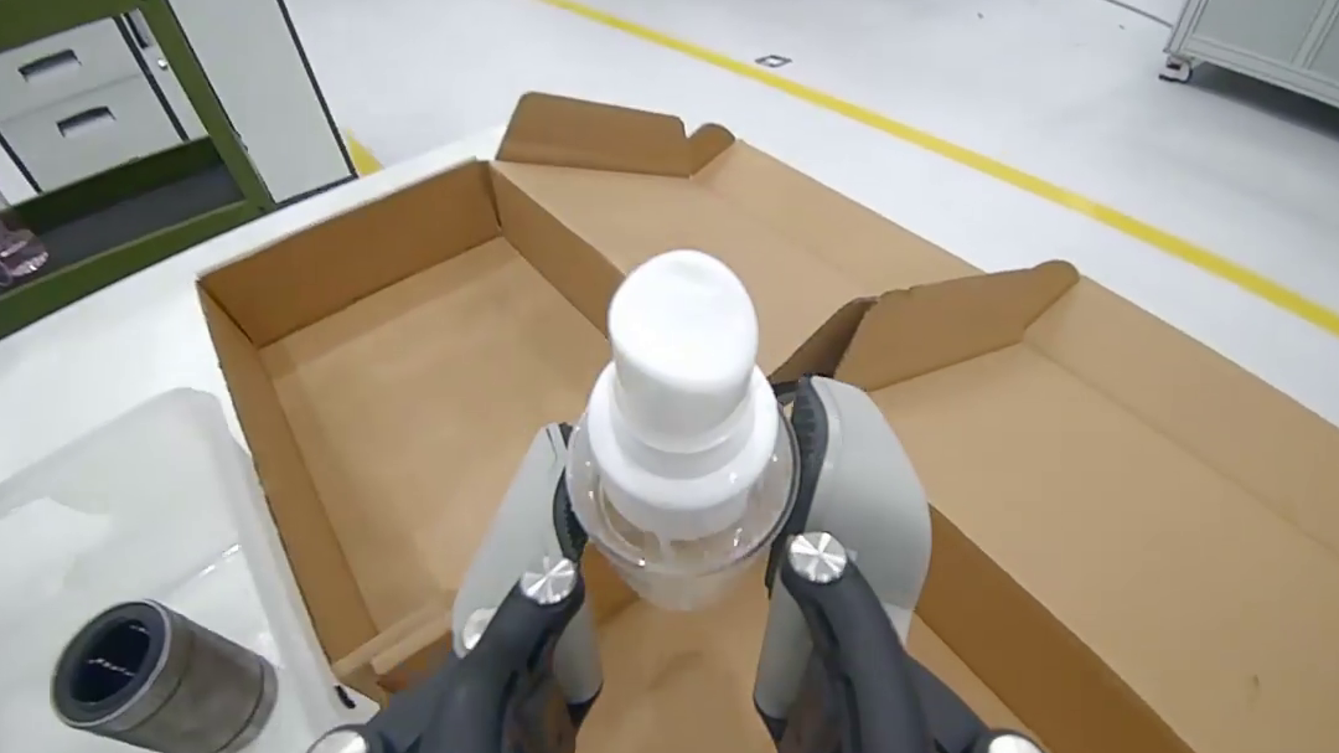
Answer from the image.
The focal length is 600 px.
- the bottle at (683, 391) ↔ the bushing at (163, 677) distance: 10.6 inches
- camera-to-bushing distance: 8.5 inches
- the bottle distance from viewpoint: 2.9 inches
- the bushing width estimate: 2.2 inches
